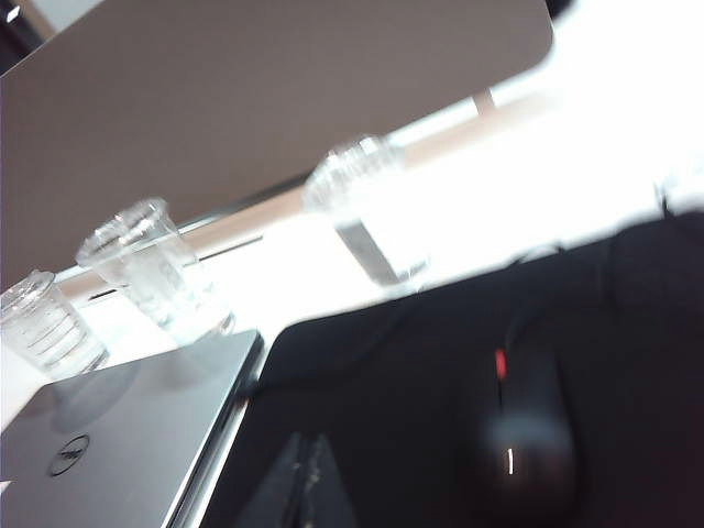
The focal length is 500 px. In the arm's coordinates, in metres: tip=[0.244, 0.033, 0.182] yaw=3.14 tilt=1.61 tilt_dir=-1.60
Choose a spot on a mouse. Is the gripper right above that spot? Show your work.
Mouse: at (526, 435)
Going straight down, the gripper lands: below the image
Error right in the image ≈ 0.028 m
Error up in the image ≈ 0.106 m
Image right, in the arm's axes = (cos(yaw), sin(yaw)) = (cos(3.14), sin(3.14)) = (-1.000, 0.002)
Image up, in the arm's axes = (-sin(yaw), cos(yaw)) = (-0.002, -1.000)
Move = error right · image right + error up · image up = 0.028 · (-1.000, 0.002) + 0.106 · (-0.002, -1.000) = (-0.028, -0.106) m
Goal = tip + move = (0.244, 0.033) + (-0.028, -0.106) = (0.216, -0.073) m
Distance to move = √((-0.028)² + (-0.106)²) = 0.110 m
Lined up (within 0.02 m)? 0.110 ≥ 0.02, so no
